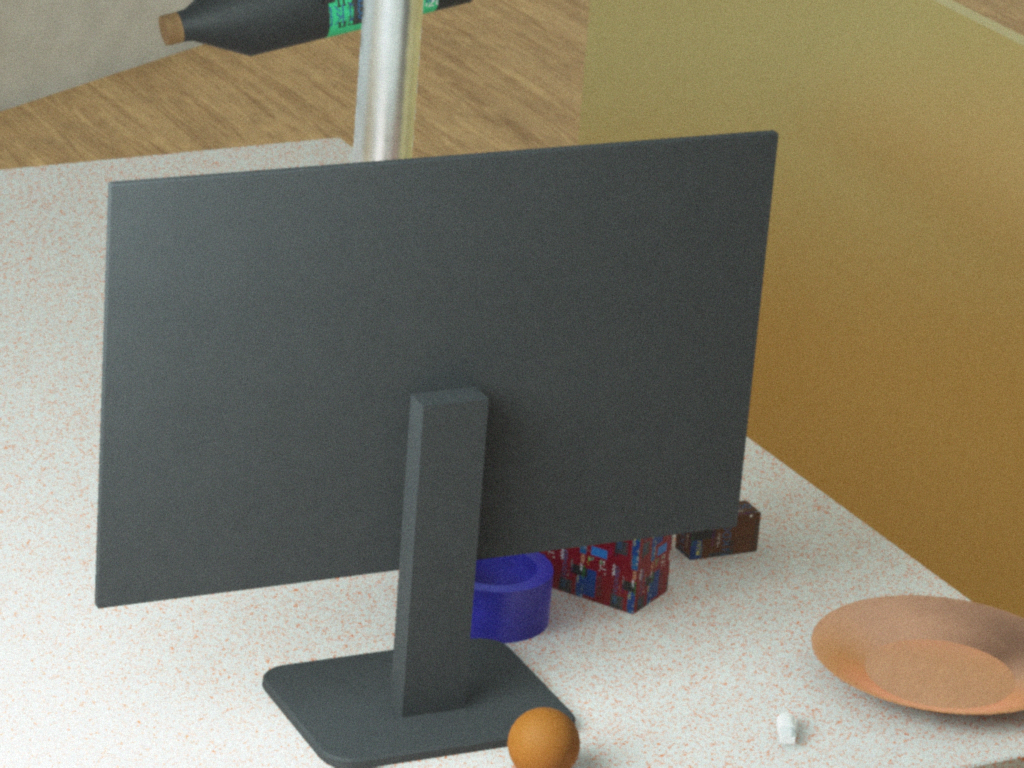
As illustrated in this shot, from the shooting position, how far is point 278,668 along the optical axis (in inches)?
116.07

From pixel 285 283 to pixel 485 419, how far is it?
7.98 inches

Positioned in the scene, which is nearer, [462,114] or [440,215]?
[440,215]

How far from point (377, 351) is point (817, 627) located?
515 millimetres

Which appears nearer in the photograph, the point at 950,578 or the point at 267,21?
the point at 267,21

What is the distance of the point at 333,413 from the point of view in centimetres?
278.2

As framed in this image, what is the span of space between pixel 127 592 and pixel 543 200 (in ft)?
1.44

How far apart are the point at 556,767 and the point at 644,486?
0.26 m

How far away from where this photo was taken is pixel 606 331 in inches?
112.59

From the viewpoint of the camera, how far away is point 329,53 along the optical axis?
724.0 cm

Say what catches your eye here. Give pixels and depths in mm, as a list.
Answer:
- plug (787,728): 2912 mm
- plate (927,653): 3076 mm

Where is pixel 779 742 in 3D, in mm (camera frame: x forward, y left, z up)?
(2914, -215, -289)

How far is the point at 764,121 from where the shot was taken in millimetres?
4029

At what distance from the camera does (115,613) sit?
3042 millimetres

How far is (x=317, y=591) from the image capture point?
3.11m

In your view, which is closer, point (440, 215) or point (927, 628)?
point (440, 215)

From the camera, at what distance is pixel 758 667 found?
3.04m

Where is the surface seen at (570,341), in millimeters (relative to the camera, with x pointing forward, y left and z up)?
(2849, -46, 33)
